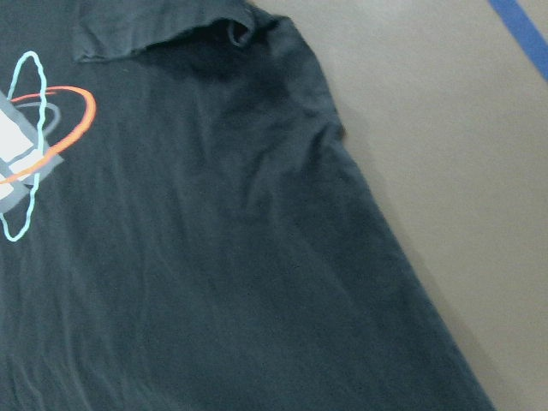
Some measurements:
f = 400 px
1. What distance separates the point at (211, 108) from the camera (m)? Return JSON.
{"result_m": 0.264}
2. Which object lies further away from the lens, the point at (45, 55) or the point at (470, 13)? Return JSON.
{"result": "point at (45, 55)"}
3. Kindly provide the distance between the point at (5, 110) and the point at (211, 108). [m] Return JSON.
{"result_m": 0.219}
